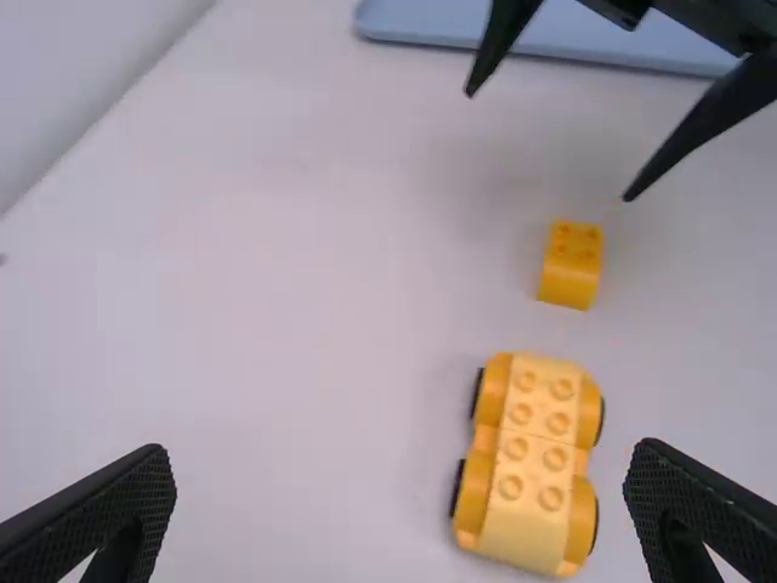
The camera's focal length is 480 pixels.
**Question:** The yellow assembly @ (525, 509), left or right of the fingertips, and how much? Give it in mm. Tell me briefly.
**Answer:** Something like 49 millimeters right.

**Question:** To center the gripper's aim on the yellow assembly @ (525, 509), which vertical direction in the camera picture? Tell me briefly.
**Answer:** Down.

**Question:** Which direction, left or right, aligns the end effector with the yellow studded block @ (571, 276)? Tell me briefly.
**Answer:** I'm going with right.

**Question:** Project the fingertip-to-yellow studded block @ (571, 276) vector onto the approach axis: how long is it? Give it in mm. Tell me briefly.
**Answer:** Roughly 178 millimeters.

